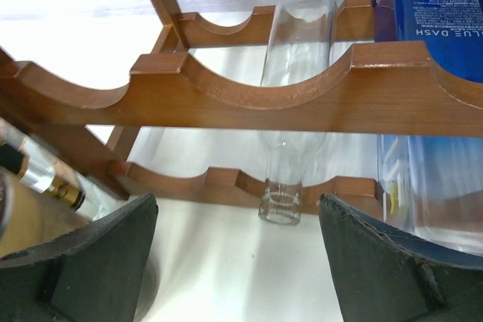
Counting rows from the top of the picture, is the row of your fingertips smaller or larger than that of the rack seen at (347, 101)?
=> larger
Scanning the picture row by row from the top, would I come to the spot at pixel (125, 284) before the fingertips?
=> no
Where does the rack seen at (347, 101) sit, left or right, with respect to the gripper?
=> right
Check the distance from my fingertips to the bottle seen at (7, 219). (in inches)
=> approximately 3.8 in
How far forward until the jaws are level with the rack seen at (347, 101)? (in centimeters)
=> approximately 1.6 cm
